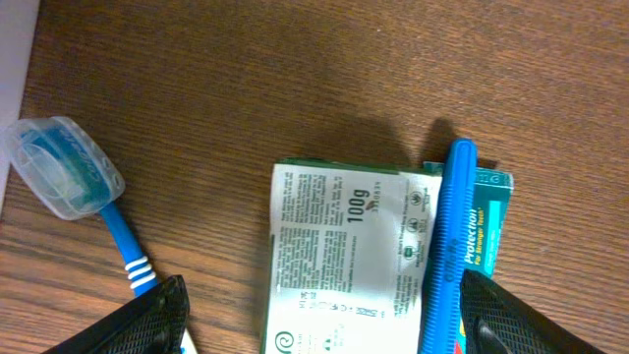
The left/right gap between the gripper fingers and the blue toothbrush at <448, 239> measures 0.05 m right.
The camera depth at the blue toothbrush at <448, 239> is 0.11 m.
